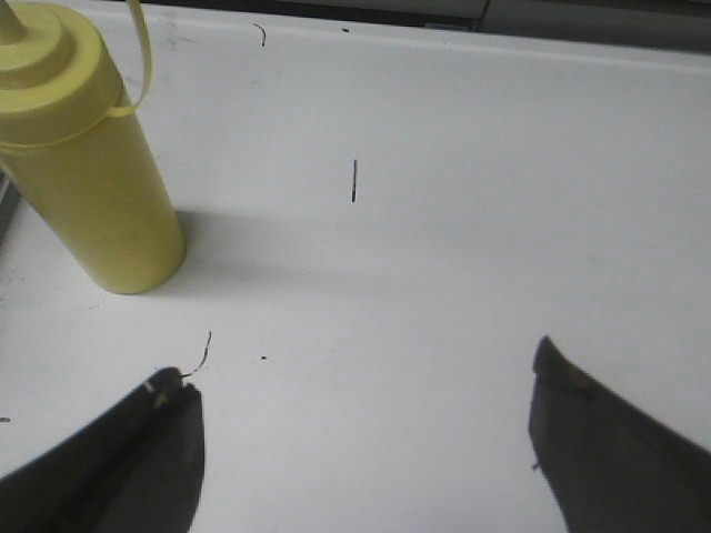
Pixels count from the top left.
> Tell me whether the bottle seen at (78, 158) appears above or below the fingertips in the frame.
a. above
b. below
a.
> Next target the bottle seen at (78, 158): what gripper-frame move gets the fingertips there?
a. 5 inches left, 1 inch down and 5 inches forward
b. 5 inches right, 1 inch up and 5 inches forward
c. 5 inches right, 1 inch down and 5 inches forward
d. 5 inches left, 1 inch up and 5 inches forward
d.
